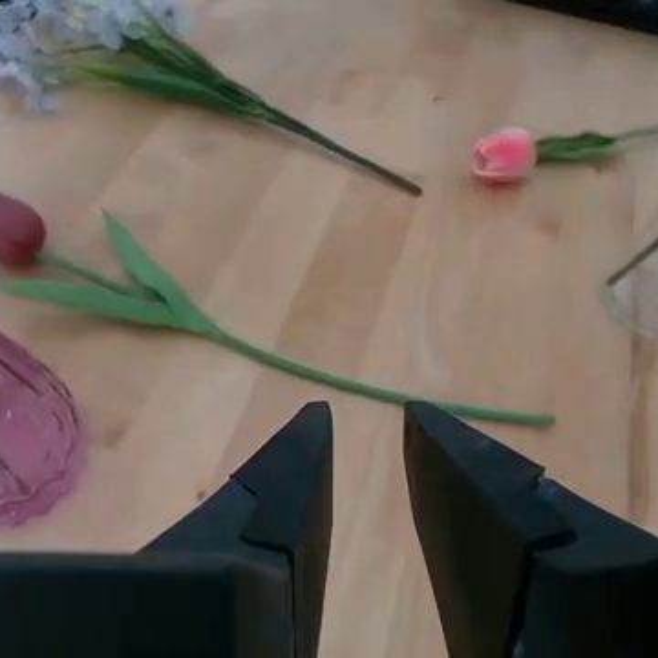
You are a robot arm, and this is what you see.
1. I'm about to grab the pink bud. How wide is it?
Approx. 4.3 cm
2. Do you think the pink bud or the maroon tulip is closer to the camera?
The maroon tulip
